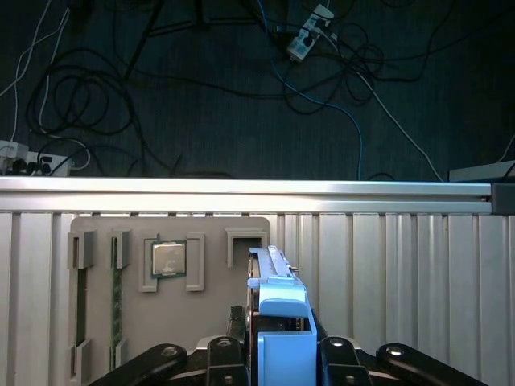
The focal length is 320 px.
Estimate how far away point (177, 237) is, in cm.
33.4
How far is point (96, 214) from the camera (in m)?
0.338
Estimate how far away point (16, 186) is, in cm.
33.0
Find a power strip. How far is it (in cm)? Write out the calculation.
Location: (304, 40)
Edge pixels: (301, 28), (317, 39)
Size in pixels = √((317 − 301)² + (39 − 28)²) = 19 px
True size ≈ 7.3 cm
Distance = focal length × true size / size in pixels = 320 × 7.3 / 19 = 122.9 cm
